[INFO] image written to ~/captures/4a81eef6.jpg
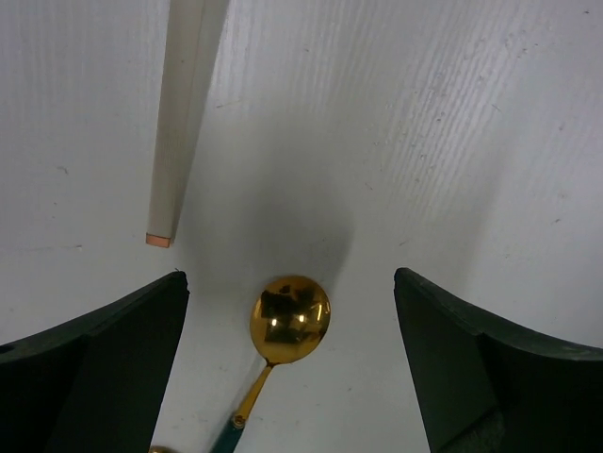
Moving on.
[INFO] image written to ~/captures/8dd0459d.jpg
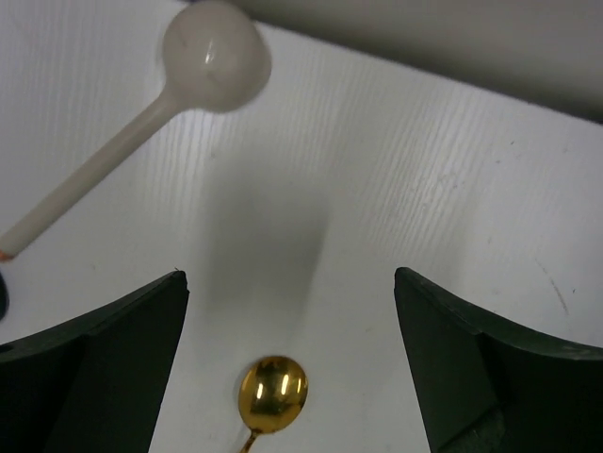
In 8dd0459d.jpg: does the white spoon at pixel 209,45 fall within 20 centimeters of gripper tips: yep
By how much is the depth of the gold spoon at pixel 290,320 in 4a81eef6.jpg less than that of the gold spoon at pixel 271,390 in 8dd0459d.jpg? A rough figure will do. 3 centimeters
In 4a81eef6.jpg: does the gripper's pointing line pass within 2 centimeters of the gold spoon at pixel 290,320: nope
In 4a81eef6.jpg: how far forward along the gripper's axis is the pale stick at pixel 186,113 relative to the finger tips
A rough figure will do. about 6 centimeters
